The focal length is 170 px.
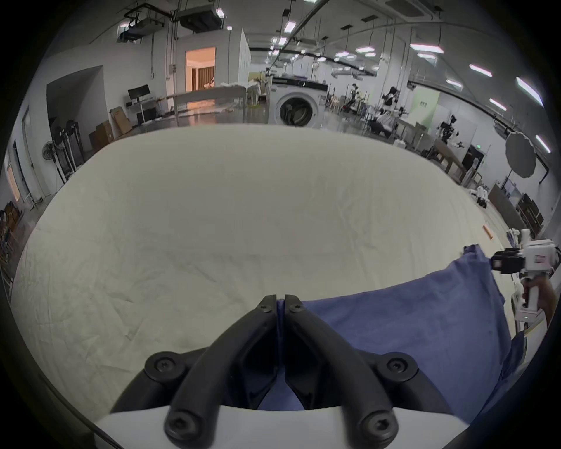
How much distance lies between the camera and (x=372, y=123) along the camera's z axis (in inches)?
138.73

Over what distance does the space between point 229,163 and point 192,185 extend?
0.341 feet

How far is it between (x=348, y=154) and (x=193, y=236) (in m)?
0.486

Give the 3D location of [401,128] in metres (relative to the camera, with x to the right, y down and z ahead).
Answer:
(4.230, -3.381, 4.156)

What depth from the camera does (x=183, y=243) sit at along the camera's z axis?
199 mm

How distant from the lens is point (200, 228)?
0.215m

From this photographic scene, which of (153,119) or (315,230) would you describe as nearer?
(315,230)

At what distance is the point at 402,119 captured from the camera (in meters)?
3.278

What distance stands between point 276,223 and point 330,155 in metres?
0.321

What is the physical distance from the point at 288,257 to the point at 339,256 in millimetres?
70

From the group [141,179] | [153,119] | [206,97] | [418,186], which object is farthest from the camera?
[153,119]

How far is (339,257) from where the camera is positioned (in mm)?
212

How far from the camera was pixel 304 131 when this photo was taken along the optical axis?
59.7 centimetres

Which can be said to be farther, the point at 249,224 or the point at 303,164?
the point at 303,164

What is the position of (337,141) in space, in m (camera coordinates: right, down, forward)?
(0.212, -0.315, 0.554)

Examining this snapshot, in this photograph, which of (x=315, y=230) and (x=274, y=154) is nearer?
(x=315, y=230)

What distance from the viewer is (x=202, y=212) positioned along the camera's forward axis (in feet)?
0.769

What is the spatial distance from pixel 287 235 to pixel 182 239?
0.479 ft

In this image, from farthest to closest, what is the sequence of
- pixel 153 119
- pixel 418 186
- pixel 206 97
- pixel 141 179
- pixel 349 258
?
1. pixel 153 119
2. pixel 206 97
3. pixel 418 186
4. pixel 141 179
5. pixel 349 258

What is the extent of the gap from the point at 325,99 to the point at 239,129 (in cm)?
142.1

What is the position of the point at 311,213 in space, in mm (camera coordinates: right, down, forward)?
(48, -17, 256)

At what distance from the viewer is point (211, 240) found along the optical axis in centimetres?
20.5

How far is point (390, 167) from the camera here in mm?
462
